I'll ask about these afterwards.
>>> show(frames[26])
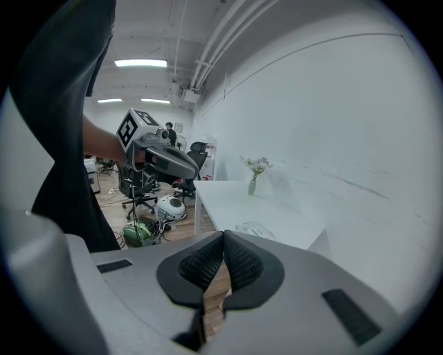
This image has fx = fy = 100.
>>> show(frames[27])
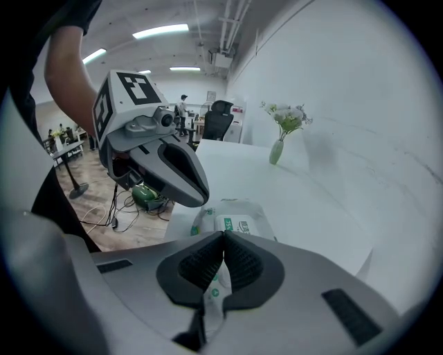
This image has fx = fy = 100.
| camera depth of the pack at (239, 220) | 0.17 metres |
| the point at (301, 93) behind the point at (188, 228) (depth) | 0.36 metres |
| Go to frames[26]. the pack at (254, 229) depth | 0.43 metres |
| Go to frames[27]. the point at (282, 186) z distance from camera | 0.39 metres |
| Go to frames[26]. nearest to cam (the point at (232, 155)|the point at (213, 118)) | the point at (232, 155) |
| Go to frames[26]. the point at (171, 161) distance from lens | 0.18 metres |
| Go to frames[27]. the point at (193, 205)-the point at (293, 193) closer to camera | the point at (193, 205) |
